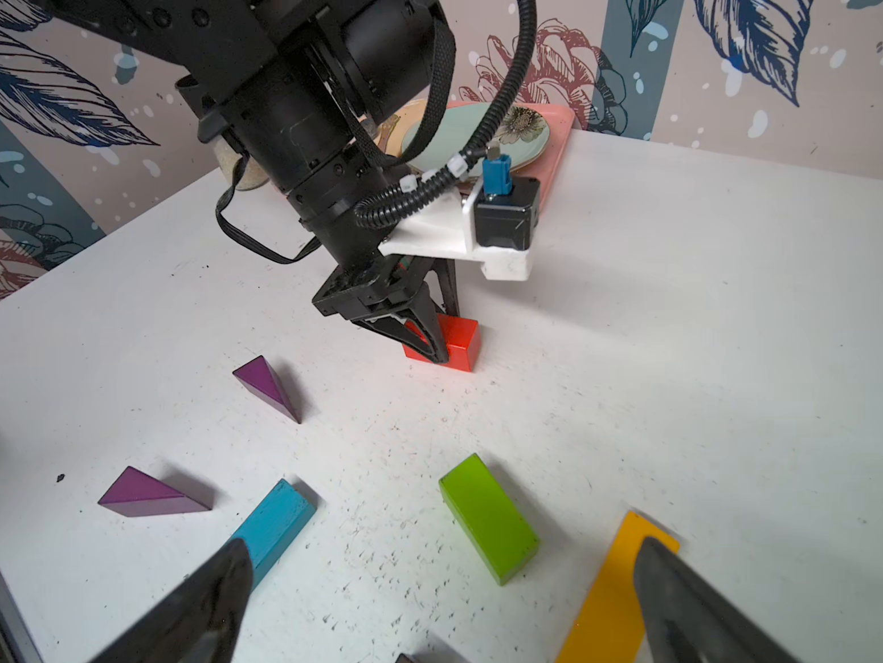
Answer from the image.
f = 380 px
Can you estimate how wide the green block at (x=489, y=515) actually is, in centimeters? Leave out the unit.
3.2
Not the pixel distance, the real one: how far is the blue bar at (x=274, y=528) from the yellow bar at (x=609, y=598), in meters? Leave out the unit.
0.203
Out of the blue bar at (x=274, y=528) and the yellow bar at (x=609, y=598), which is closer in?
yellow bar
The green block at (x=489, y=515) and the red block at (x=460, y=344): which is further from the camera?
red block
